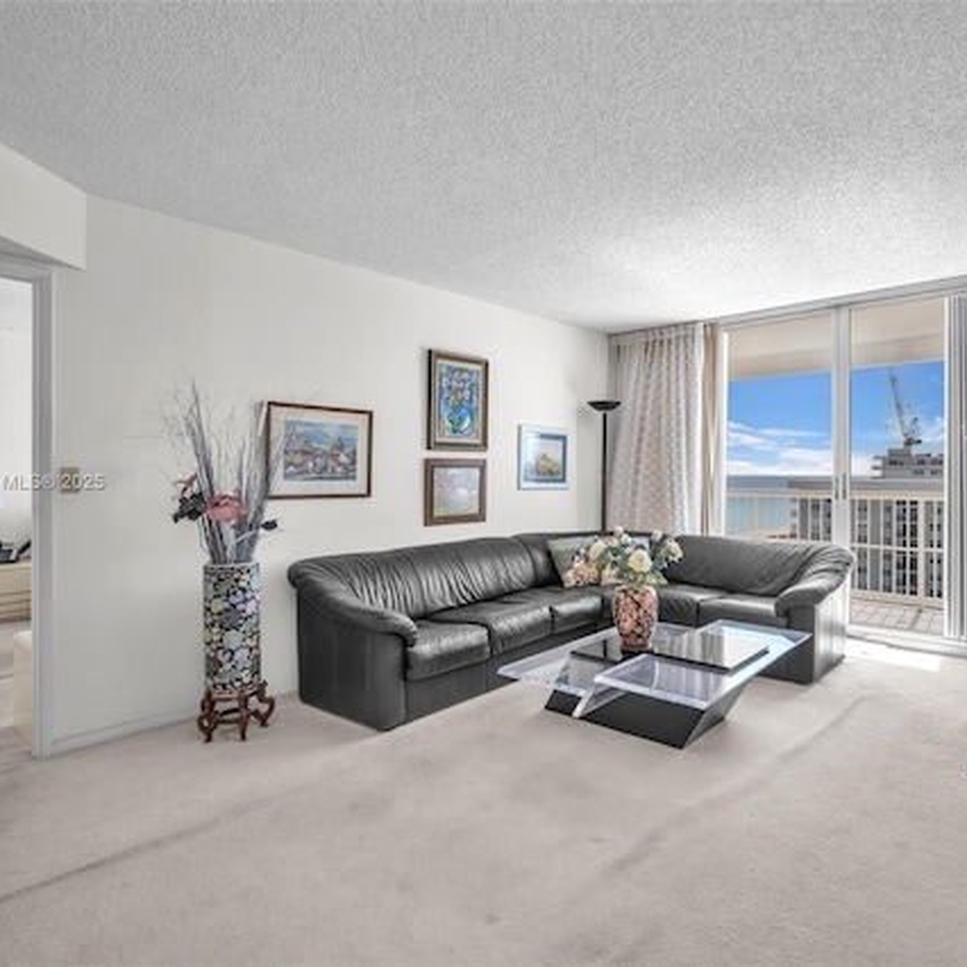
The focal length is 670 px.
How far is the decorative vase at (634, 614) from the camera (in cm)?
351.8
